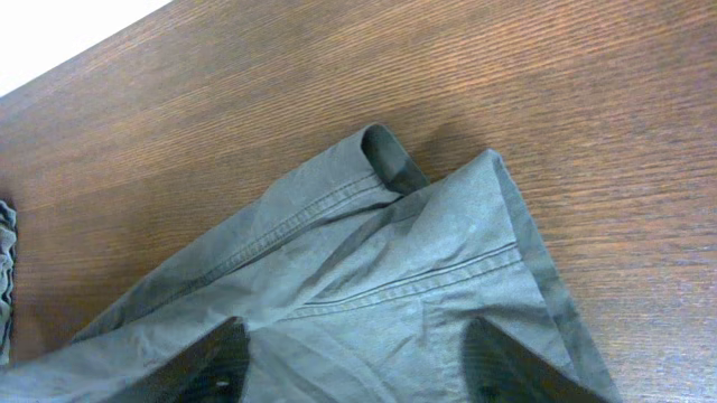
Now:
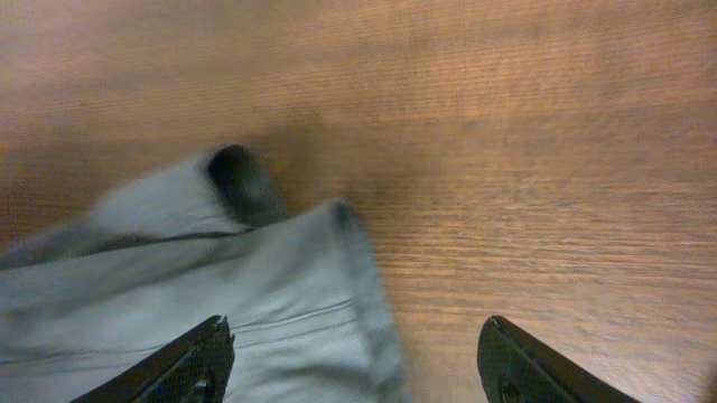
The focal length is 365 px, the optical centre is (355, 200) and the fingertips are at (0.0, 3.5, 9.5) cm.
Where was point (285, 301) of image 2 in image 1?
[453, 249]
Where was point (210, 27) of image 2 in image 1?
[293, 43]
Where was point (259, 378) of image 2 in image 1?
[439, 320]
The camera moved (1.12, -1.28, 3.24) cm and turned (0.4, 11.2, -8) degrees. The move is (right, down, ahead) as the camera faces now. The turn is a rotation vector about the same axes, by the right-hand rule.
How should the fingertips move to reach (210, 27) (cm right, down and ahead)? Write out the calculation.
In image 1: (293, 43)
Lens distortion: small, but the point shifts too little to triangulate reliably
Estimated depth ~ 20.8 cm
Right of the camera ~ -8.4 cm
Down from the camera ~ -10.0 cm
From the fingertips = (right, down, depth) - fingertips = (-8.4, -10.0, 20.8) - (0.0, 3.5, 9.5) = (-8.4, -13.5, 11.3) cm
Between the fingers? no
